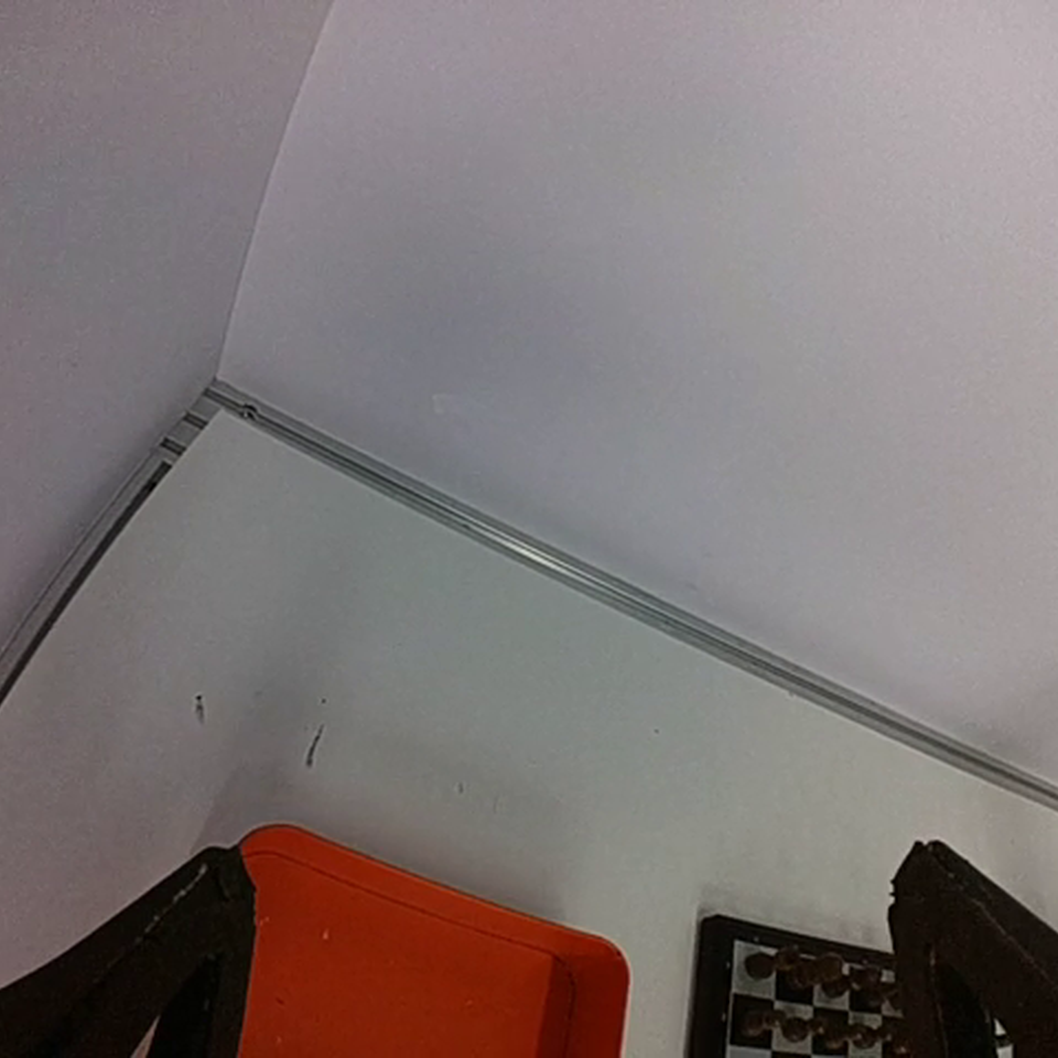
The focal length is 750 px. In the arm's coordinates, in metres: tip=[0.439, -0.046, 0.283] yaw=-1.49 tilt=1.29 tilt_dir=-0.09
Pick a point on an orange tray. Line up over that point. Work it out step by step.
Orange tray: pixel (382, 964)
Going straight down, the gripper lands at: (265, 1024)
Offset right in the picture ≈ 0.050 m
Offset up in the picture ≈ 0.040 m
Picture right, in the arm's axes = (cos(yaw), sin(yaw)) = (cos(-1.49), sin(-1.49)) = (0.081, -0.997)
Picture up, in the arm's axes = (-sin(yaw), cos(yaw)) = (0.997, 0.081)
Move = offset right · picture right + offset up · picture up = 0.050 · (0.081, -0.997) + 0.040 · (0.997, 0.081) = (0.044, -0.047) m
New position = tip + move = (0.439, -0.046) + (0.044, -0.047) = (0.483, -0.093) m
Distance to move = √(0.044² + (-0.047)²) = 0.064 m
Lined up already (within 0.02 m)? 0.064 ≥ 0.02, so no
